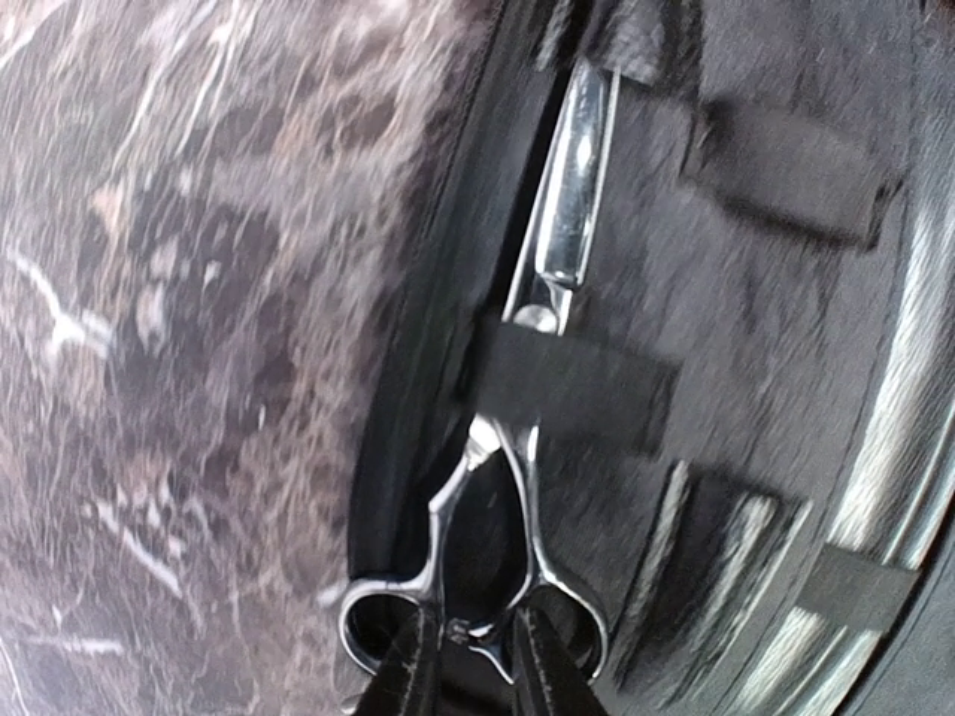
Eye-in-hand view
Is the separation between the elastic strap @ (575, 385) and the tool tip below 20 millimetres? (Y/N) N
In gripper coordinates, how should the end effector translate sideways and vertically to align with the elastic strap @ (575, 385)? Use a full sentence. It's 15 millimetres right and 50 millimetres up in the gripper's frame.
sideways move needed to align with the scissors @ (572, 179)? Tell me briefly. 16 millimetres right, more or less.
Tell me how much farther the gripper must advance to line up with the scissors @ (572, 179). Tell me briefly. Close to 28 millimetres.
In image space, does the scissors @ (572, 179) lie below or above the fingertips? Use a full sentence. In the image, the scissors @ (572, 179) is above the fingertips.
